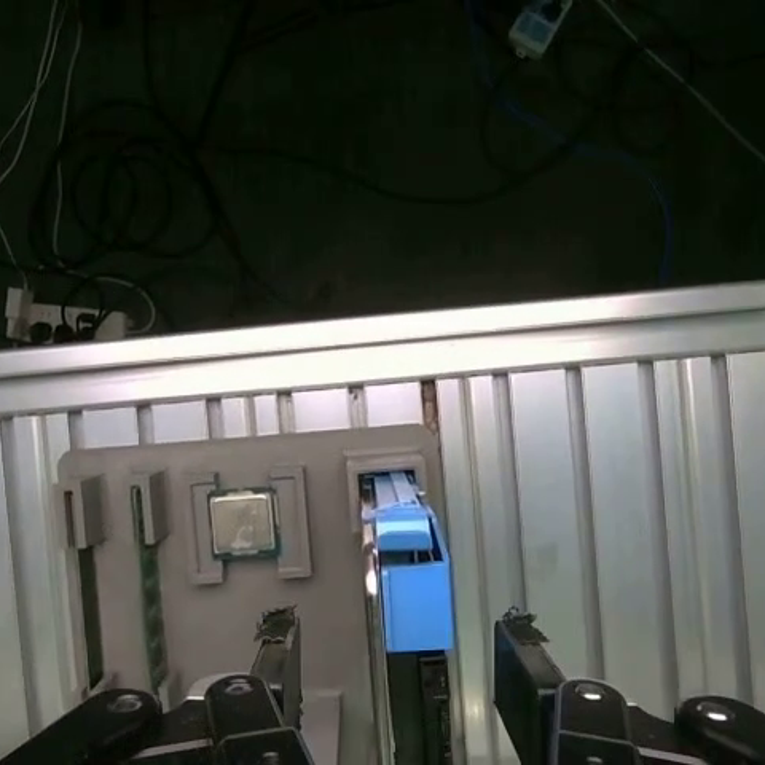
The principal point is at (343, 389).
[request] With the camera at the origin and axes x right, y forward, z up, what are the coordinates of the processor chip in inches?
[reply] -2.0, 13.0, -2.7
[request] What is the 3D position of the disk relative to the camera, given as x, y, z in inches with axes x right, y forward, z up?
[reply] 0.8, 7.5, -2.2
